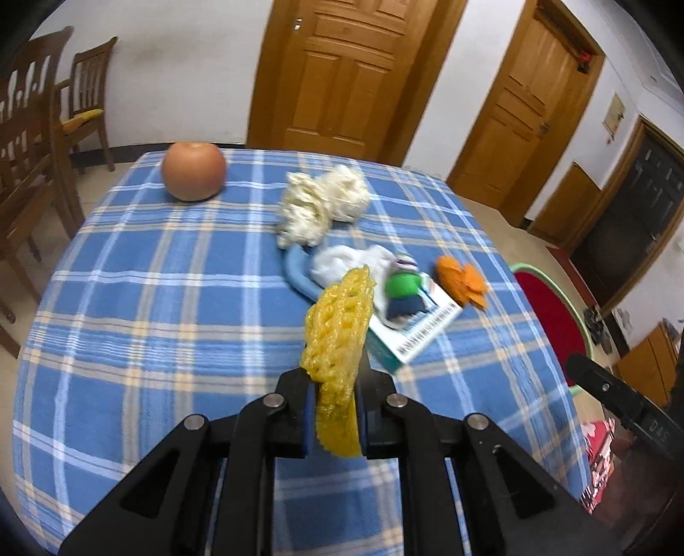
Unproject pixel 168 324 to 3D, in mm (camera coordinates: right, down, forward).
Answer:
(-121, 29, 157)

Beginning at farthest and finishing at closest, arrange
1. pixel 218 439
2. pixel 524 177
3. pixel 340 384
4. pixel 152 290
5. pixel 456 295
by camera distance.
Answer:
pixel 524 177, pixel 456 295, pixel 152 290, pixel 340 384, pixel 218 439

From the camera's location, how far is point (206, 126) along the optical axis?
1.19 meters

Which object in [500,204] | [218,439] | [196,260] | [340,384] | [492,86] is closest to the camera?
[218,439]

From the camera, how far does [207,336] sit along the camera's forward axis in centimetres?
16.1

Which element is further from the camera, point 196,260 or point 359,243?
point 359,243

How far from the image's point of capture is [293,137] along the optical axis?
1.54 meters

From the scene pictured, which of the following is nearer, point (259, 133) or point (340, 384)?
point (340, 384)

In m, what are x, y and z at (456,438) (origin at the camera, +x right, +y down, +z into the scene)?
(0.036, 0.048, 0.065)

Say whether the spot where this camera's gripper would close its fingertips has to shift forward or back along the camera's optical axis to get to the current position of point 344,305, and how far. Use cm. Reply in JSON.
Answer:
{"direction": "back", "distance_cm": 2.2}

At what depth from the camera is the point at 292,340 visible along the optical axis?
177 millimetres

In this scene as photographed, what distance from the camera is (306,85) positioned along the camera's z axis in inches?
50.37

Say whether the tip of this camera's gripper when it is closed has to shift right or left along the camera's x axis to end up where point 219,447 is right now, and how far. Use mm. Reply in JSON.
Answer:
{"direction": "left", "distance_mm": 36}

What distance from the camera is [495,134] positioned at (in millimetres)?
1523

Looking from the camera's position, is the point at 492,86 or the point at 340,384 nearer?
the point at 340,384

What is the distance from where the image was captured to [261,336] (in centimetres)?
17.3

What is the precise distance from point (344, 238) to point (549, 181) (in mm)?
2415

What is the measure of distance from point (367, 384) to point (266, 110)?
1694 mm

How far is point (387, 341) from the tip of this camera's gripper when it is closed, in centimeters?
5.4

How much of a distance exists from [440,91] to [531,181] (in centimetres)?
124.5

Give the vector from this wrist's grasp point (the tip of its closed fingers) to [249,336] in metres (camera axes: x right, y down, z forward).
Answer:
(-0.061, 0.002, 0.040)

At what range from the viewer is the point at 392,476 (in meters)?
0.13

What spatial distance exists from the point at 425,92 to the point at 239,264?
1.55 meters

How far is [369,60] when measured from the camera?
116.0 cm

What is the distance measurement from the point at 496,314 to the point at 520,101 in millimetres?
2116

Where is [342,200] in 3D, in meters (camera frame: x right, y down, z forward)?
(0.004, -0.078, 0.241)

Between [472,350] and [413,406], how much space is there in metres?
0.17
